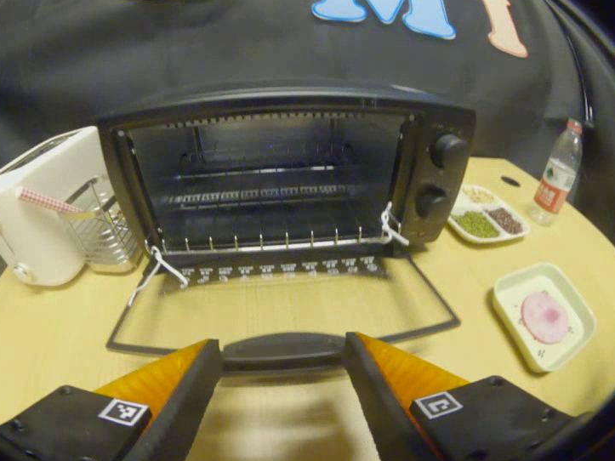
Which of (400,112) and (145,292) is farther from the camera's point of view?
(145,292)

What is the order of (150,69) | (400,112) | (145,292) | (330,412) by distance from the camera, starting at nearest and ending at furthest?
(330,412) → (400,112) → (145,292) → (150,69)

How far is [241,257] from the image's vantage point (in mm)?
290

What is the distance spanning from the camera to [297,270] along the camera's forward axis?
287 millimetres

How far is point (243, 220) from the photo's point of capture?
317mm

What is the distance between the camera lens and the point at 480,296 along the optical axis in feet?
0.81

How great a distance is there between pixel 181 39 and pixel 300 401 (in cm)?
61.7

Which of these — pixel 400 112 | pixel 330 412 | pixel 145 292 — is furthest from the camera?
pixel 145 292

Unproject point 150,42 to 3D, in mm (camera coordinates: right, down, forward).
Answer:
(-279, -402, 328)

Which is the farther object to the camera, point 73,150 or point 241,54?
point 241,54

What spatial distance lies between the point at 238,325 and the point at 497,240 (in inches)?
13.19

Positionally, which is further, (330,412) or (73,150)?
(73,150)

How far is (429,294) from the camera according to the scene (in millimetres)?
256

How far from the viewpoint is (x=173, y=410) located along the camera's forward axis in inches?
2.68

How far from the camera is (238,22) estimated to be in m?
0.35

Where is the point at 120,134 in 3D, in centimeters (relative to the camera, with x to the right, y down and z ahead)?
(-14.6, -8.6, 16.5)

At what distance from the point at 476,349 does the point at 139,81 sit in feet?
2.23

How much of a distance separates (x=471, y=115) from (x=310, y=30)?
0.39 metres

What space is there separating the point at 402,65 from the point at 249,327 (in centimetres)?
59.2

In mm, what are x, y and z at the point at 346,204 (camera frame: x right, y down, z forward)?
(50, -37, 341)

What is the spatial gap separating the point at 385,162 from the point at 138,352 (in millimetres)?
317

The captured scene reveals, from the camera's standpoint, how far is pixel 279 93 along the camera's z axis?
0.546ft

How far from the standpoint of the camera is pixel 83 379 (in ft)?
0.50
